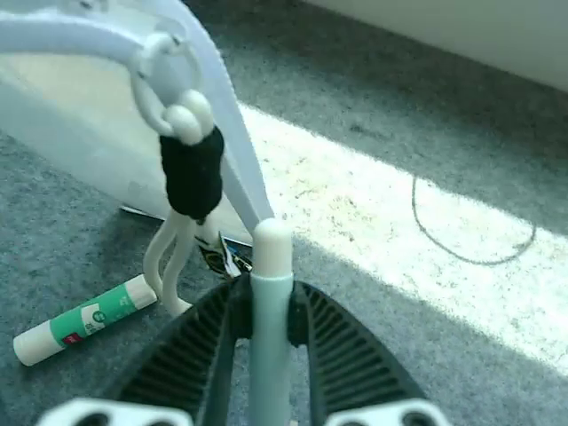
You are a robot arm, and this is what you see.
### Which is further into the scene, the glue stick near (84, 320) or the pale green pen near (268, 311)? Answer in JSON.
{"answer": "glue stick"}

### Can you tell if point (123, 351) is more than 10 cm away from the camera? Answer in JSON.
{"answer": true}

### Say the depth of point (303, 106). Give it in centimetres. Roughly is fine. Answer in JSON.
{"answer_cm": 35}

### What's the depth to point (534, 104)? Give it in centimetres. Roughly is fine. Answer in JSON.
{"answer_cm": 37}

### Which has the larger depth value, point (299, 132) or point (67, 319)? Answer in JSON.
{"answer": "point (299, 132)"}

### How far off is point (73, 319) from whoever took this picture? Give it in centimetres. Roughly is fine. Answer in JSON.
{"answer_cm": 24}

